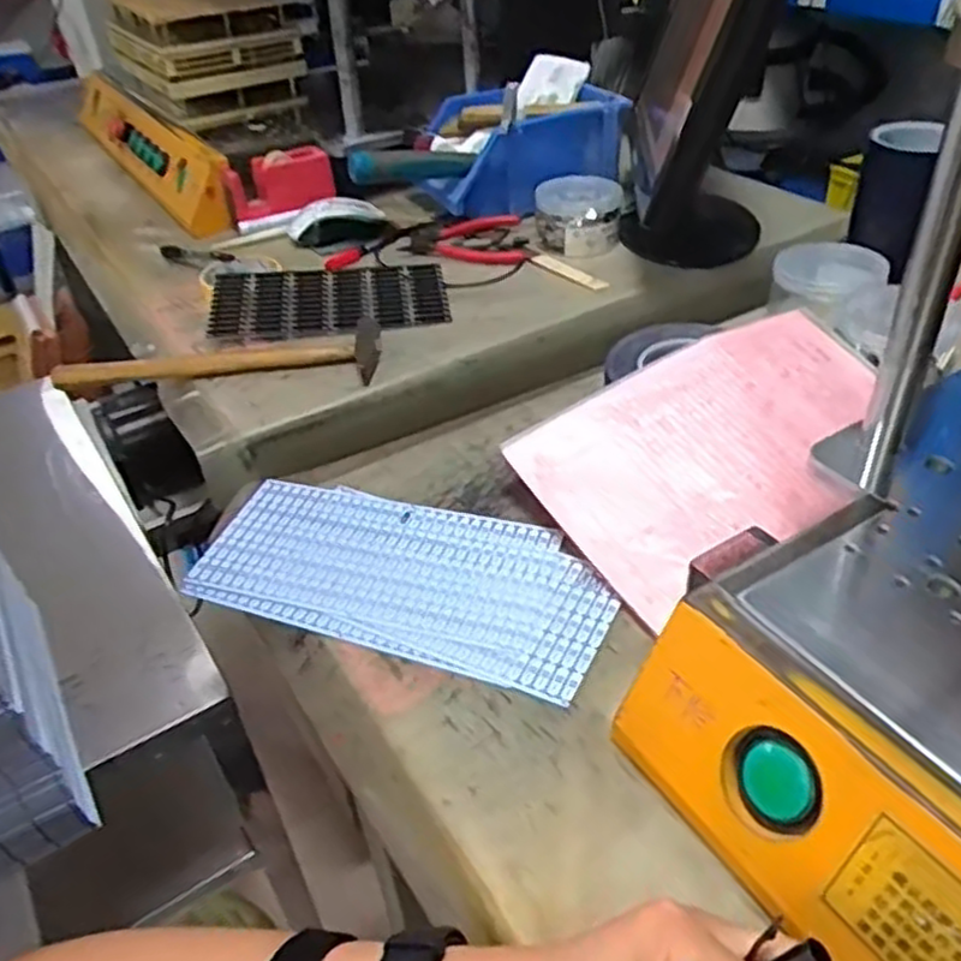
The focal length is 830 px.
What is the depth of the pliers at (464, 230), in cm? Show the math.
Edge pixels: (406, 249), (528, 250)
Physical size parallel to the image plane ~ 14.1 cm
Apparent size = sqrt((528 - 406)**2 + (250 - 249)**2) = 122 px
Depth = focal length * physical size / apparent size = 830 * 14.1 / 122 = 95.9 cm
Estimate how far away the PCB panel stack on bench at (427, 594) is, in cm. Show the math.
Edge pixels: (229, 522), (608, 634)
Physical size parallel to the image plane ~ 26.9 cm
Apparent size = sqrt((608 - 229)**2 + (634 - 522)**2) = 395 px
Depth = focal length * physical size / apparent size = 830 * 26.9 / 395 = 56.5 cm
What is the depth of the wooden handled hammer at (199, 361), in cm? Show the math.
Edge pixels: (54, 368), (378, 359)
Physical size parallel to the image plane ~ 30.9 cm
Apparent size = sqrt((378 - 54)**2 + (368 - 359)**2) = 324 px
Depth = focal length * physical size / apparent size = 830 * 30.9 / 324 = 79.2 cm
